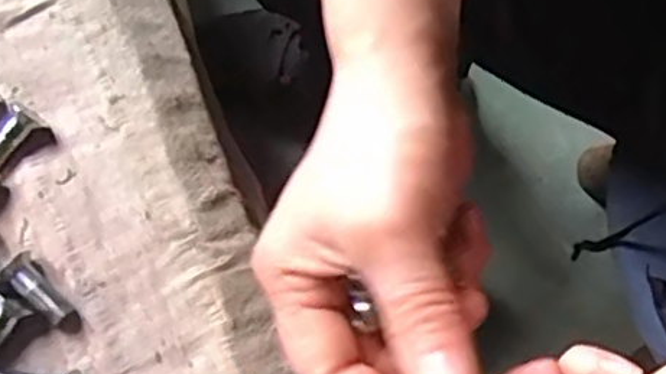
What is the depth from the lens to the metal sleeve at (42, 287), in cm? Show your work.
Edge pixels: (10, 261), (70, 322)
Real span parallel to the image plane ~ 3.8 cm
Apparent span = sqrt((70 - 10)**2 + (322 - 261)**2) = 86 px
Focal length ~ 820 px
Distance = focal length * real span / apparent span = 820 * 3.8 / 86 = 36.2 cm
